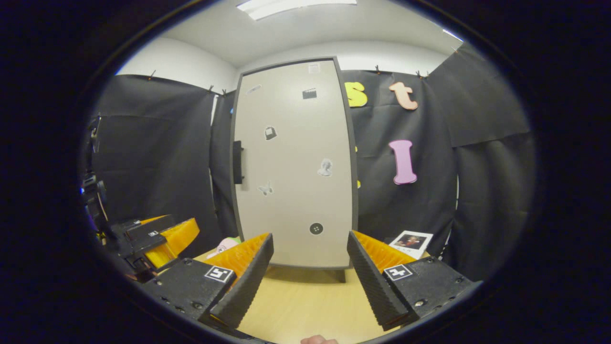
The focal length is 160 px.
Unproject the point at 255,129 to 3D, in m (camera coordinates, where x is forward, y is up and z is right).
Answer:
(0.439, 0.163, -0.162)

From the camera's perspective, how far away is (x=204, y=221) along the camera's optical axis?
0.952m

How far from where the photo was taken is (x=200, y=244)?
0.869m

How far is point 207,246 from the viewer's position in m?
0.922

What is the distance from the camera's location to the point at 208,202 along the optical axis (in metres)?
1.016

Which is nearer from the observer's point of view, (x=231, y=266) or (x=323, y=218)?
(x=231, y=266)

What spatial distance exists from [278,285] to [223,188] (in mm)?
877

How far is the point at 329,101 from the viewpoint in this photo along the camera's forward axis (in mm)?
388

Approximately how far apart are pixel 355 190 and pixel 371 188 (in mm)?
588

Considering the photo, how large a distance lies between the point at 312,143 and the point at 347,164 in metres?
0.111

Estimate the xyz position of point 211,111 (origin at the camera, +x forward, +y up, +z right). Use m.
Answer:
(1.077, 0.668, -0.878)

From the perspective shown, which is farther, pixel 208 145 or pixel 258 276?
pixel 208 145

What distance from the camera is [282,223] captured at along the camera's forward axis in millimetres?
432

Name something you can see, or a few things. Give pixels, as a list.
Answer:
- pink toy (224, 246)

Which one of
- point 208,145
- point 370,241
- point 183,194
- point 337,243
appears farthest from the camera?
point 208,145

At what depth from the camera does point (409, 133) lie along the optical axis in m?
0.778

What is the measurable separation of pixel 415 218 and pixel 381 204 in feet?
0.971

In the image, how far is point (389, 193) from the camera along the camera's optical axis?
86.4 cm
